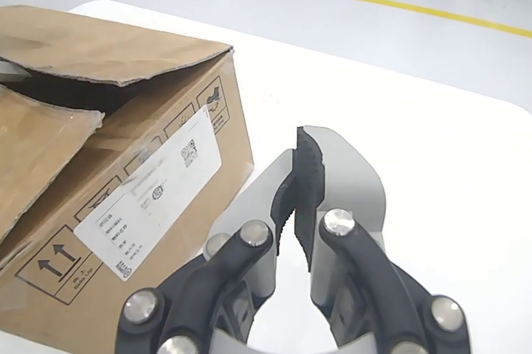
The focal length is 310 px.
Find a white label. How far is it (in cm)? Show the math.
Location: (133, 219)
Edge pixels: (98, 256), (215, 137)
Span in pixels = √((215 - 98)² + (256 - 137)²) = 167 px
Real span ≈ 12.3 cm
Distance = focal length · real span / span in pixels = 310 · 12.3 / 167 = 22.8 cm
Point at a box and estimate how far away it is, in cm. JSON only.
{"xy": [50, 199], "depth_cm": 16.7}
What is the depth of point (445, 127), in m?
0.428
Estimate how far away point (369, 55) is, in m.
1.715
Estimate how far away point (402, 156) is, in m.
0.395
